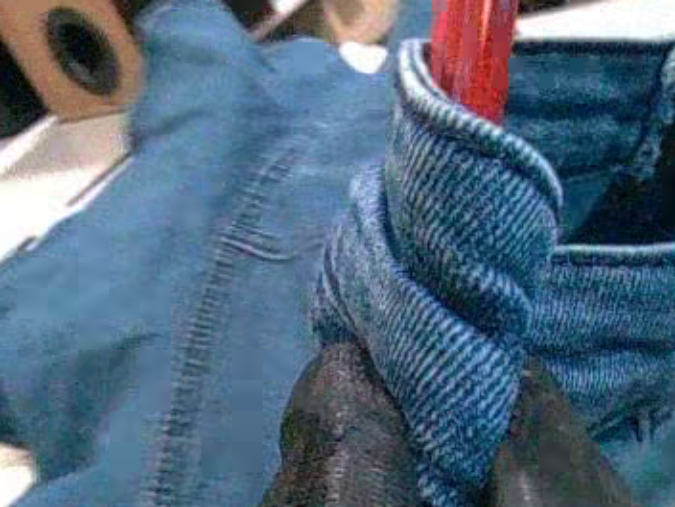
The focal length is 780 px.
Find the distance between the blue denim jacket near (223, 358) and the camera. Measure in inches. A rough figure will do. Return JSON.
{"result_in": 10}
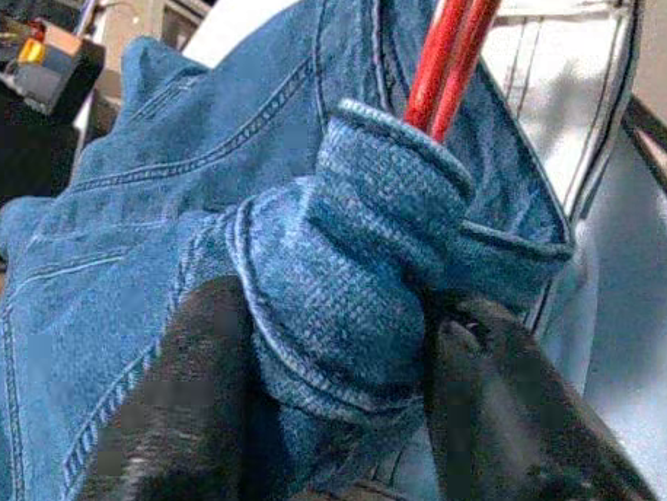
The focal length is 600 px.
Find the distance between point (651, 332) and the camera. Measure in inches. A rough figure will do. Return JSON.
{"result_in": 8}
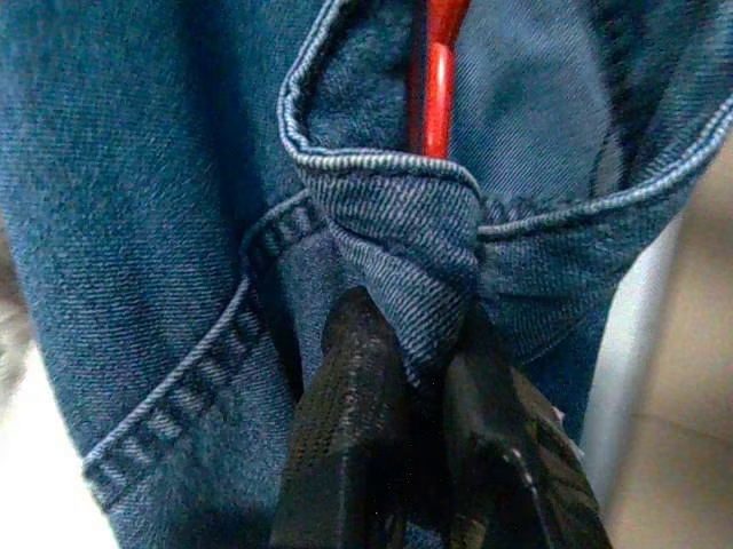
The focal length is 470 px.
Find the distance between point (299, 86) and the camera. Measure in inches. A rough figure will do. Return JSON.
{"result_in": 3}
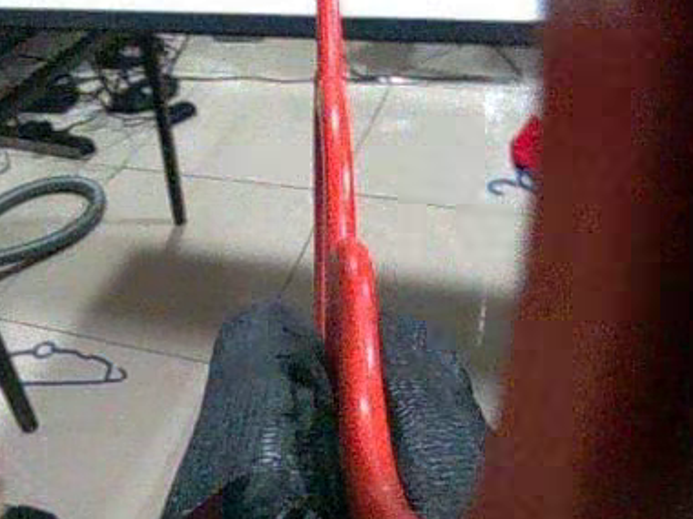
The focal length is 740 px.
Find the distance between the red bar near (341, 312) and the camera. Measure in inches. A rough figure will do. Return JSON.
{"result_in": 3}
